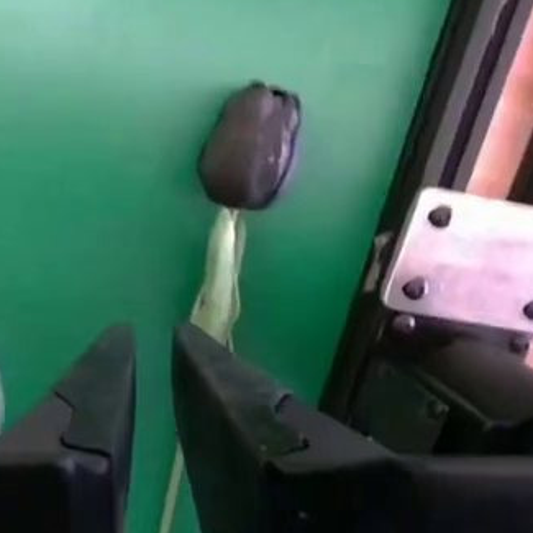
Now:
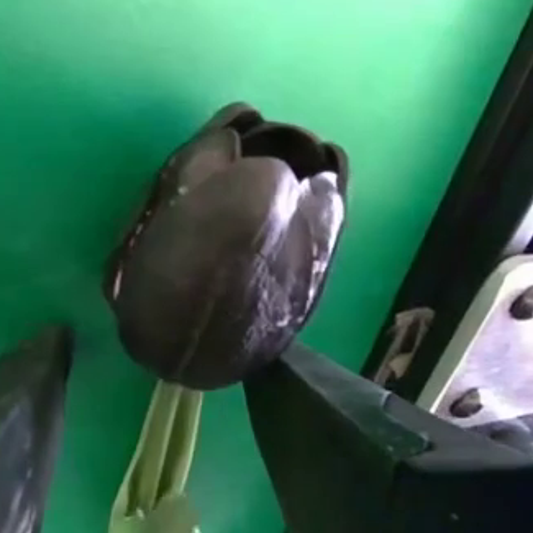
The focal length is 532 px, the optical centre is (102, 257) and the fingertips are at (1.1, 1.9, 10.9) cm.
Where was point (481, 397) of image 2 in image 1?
[426, 287]
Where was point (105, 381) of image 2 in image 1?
[182, 227]
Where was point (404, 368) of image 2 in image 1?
[378, 273]
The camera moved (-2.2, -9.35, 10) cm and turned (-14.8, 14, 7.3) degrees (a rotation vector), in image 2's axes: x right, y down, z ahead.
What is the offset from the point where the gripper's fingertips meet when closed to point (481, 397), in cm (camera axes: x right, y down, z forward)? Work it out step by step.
In image 1: (426, 287)
Lens distortion: small
Without the rotation = (426, 287) rotated by (14.8, -14, -7.3) degrees = (267, 121)
Shift in y = 121 - 397 = -276 px
Pixels from centre = 121 - 257 = -136 px
Depth = (focal length * move down - pixels from centre * move ahead) / shift = (532 * (-9.35) - (-136) * 10) / (-276) = (-4974.2 - (-1360)) / (-276) = -3614.2 / (-276) = 13.1 cm
Right of the camera ~ 9.5 cm
Down from the camera ~ 3.5 cm
From the fingertips = (right, down, depth) - fingertips = (9.5, 3.5, 13.1) - (1.1, 1.9, 10.9) = (8.4, 1.6, 2.2) cm
Would the fingertips close on that exact spot? no
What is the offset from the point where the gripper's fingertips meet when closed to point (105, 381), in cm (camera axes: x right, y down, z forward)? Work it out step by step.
In image 1: (182, 227)
Lens distortion: small
Without the rotation = (182, 227) rotated by (14.8, -14, -7.3) degrees = (38, 82)
Shift in y = 82 - 381 = -299 px
Pixels from centre = 82 - 257 = -175 px
Depth = (focal length * move down - pixels from centre * move ahead) / shift = (532 * (-9.35) - (-175) * 10) / (-299) = (-4974.2 - (-1750)) / (-299) = -3224.2 / (-299) = 10.8 cm
Right of the camera = (x - centre x) * depth / focal length = (105 - 102) * 10.8 / 532 = 0.1 cm
Down from the camera = (y - centre y) * depth / focal length = (381 - 257) * 10.8 / 532 = 2.5 cm
From the fingertips = (right, down, depth) - fingertips = (0.1, 2.5, 10.8) - (1.1, 1.9, 10.9) = (-1.0, 0.6, -0.1) cm
Would the fingertips close on that exact spot? yes
